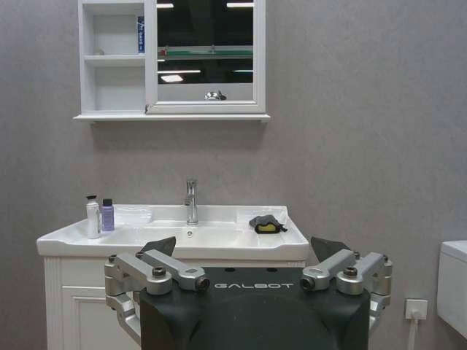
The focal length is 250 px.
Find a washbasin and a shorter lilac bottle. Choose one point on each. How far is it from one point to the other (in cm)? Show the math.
Washbasin: pixel (222, 236), depth ≈ 97.6 cm
Shorter lilac bottle: pixel (107, 208), depth ≈ 94.1 cm
Difference in the image plane ≈ 44.7 cm
Depth difference = 97.6 − 94.1 = 3.5 cm
Total distance = √(difference in the image plane² + depth difference²) = √(44.7² + 3.5²) = 44.8 cm
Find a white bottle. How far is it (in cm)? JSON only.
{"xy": [93, 211], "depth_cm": 85.1}
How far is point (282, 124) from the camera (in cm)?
108.7
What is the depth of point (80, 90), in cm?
110.4
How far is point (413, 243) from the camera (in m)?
1.080
